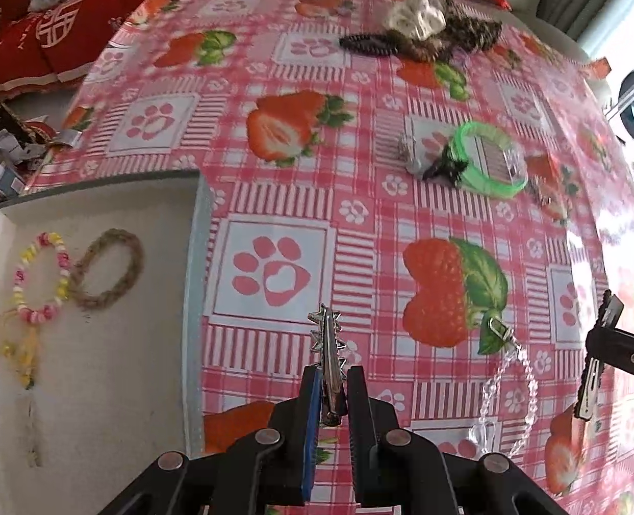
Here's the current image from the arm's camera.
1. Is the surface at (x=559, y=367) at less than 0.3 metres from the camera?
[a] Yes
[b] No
a
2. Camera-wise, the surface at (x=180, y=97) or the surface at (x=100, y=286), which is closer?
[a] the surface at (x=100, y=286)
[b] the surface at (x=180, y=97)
a
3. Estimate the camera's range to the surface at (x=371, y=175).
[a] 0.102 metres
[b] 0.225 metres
b
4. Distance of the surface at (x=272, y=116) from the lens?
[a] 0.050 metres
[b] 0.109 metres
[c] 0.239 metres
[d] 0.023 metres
c
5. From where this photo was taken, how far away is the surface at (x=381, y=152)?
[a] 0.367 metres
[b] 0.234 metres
b
